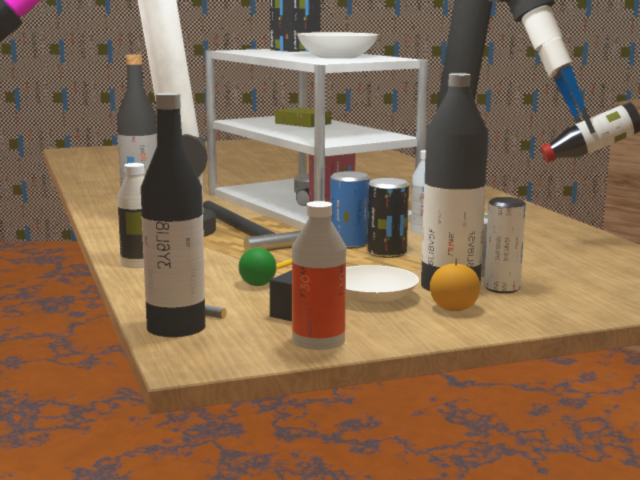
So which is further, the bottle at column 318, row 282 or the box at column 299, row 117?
the box
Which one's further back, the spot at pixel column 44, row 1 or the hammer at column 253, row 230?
the spot at pixel column 44, row 1
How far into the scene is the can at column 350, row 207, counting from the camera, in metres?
1.57 m
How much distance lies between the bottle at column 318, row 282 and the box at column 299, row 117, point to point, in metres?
0.82 m
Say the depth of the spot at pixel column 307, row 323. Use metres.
1.14 m
